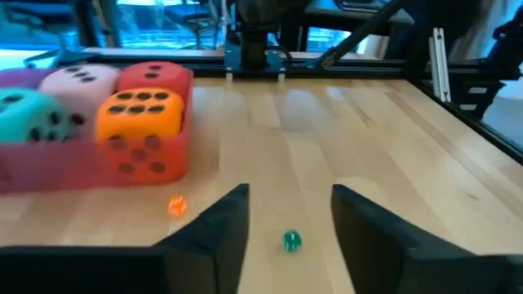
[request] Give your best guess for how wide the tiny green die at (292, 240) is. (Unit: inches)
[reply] 0.8 inches
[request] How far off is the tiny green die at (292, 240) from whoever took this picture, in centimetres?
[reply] 24.4 centimetres
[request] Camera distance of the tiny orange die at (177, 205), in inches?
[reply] 10.7 inches
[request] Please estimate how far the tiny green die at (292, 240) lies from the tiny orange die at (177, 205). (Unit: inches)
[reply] 4.8 inches
